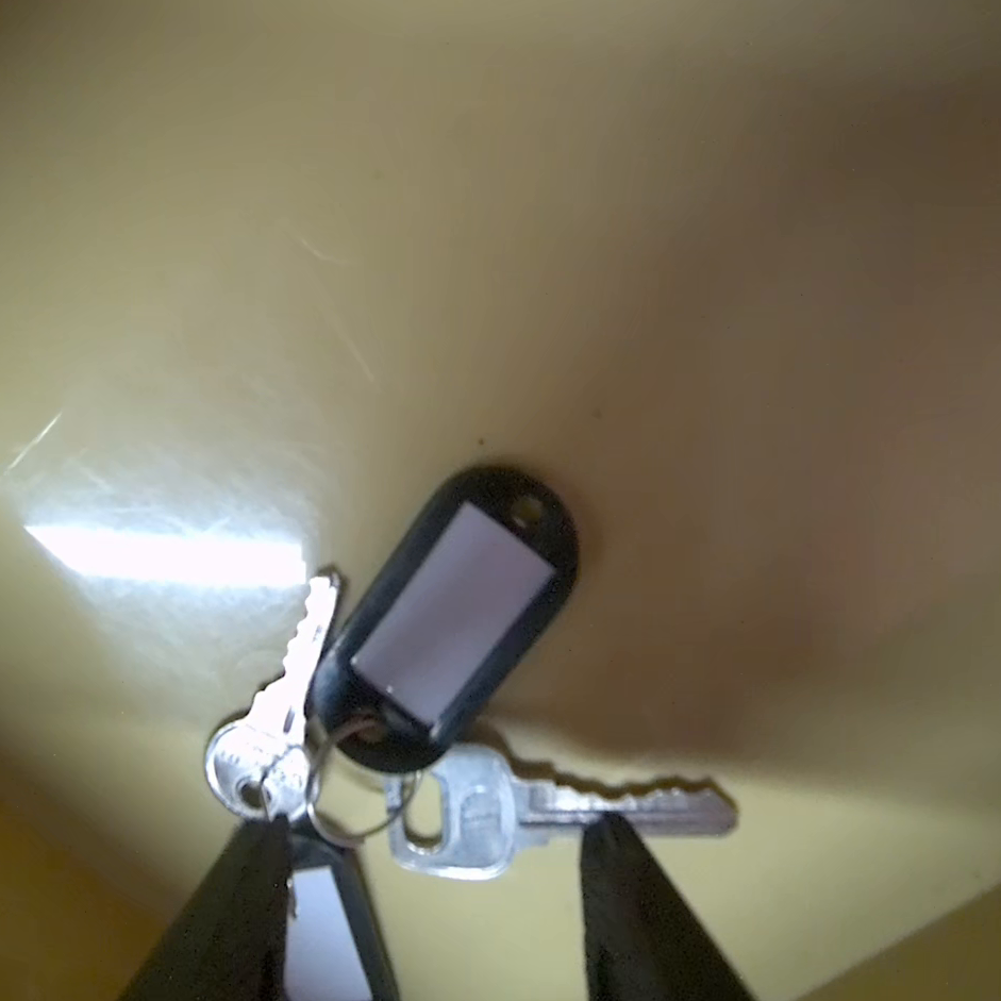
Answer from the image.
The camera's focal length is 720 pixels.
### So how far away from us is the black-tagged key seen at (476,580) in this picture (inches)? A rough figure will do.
~4 inches

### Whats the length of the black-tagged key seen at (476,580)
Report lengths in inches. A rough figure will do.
~2 inches

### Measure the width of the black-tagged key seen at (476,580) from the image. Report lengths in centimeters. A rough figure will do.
~2 centimeters

